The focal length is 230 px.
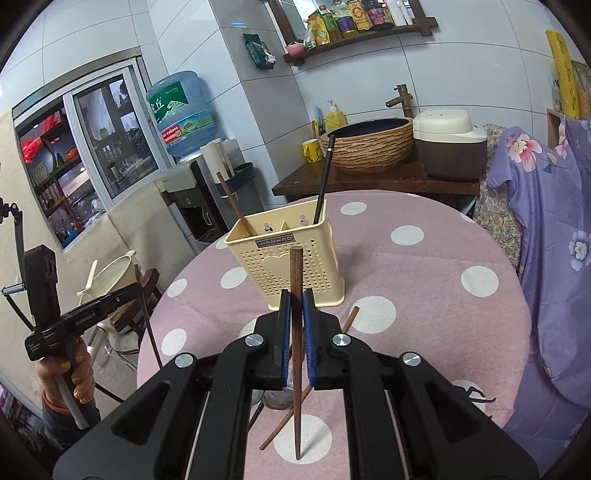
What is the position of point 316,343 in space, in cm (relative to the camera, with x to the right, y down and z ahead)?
(0.7, 3.7, 7.3)

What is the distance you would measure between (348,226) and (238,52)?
865 millimetres

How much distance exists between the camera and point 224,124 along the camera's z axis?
94.4 cm

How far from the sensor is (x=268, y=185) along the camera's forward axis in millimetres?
1049

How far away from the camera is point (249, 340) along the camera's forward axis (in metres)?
0.075

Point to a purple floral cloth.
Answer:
[546, 258]

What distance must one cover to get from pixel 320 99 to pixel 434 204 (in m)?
0.873

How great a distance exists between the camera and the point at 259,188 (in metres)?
1.096

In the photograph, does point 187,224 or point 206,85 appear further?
point 187,224

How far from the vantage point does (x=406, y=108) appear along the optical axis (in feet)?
2.527

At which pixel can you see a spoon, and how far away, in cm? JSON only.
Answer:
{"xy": [277, 398], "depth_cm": 22.7}

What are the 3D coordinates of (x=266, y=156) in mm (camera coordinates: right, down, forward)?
(-131, -359, 942)

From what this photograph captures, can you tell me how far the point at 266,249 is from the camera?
0.299m

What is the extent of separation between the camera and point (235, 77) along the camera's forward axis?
29.29 inches

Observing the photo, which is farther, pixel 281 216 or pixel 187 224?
pixel 187 224

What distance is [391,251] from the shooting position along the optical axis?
40.6 cm

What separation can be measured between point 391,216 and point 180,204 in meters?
0.970

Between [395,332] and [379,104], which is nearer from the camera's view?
[395,332]

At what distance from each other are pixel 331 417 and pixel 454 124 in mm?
655
